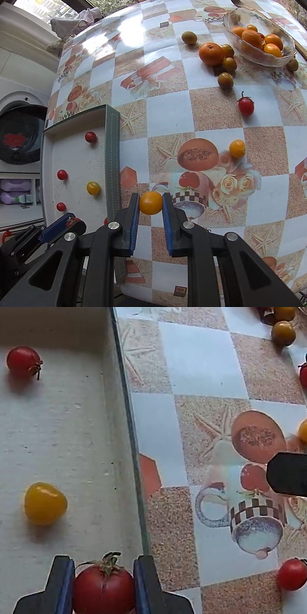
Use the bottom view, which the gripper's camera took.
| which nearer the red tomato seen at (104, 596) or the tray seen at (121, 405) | The red tomato. |
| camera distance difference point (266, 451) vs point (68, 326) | 40 mm. |
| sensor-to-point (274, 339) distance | 298 mm. |
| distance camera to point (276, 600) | 228 mm. |
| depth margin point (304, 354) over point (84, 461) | 115 mm. |
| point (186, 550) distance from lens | 215 mm. |
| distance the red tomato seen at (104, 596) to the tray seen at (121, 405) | 116 mm. |
